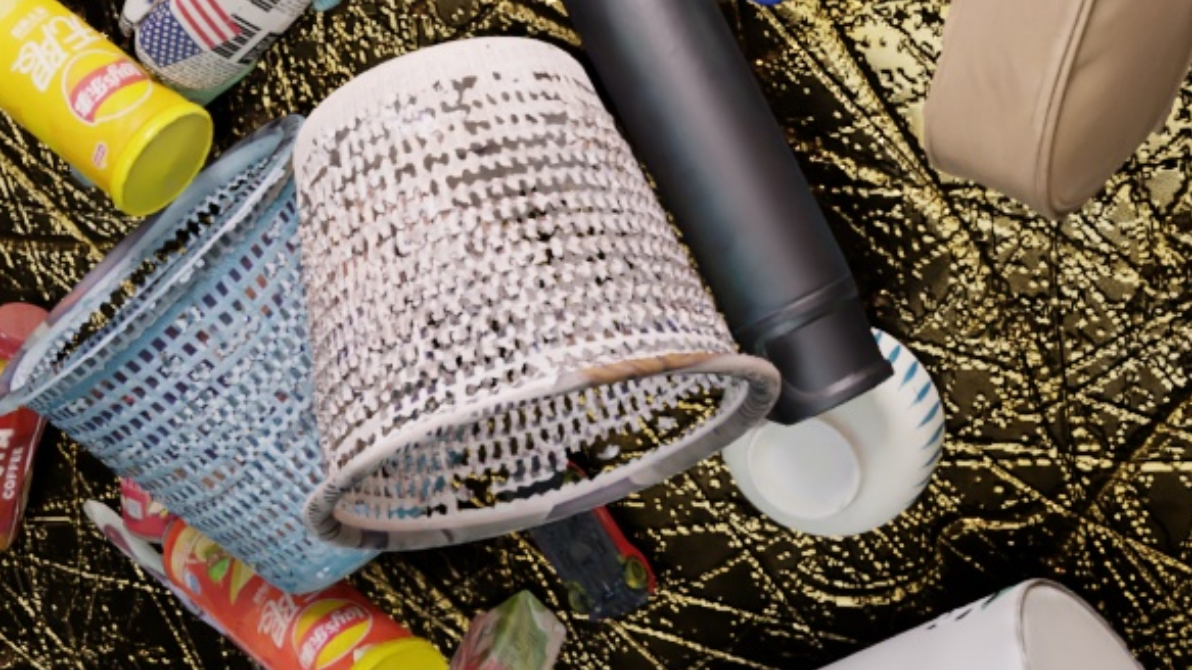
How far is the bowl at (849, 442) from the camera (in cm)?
96.8
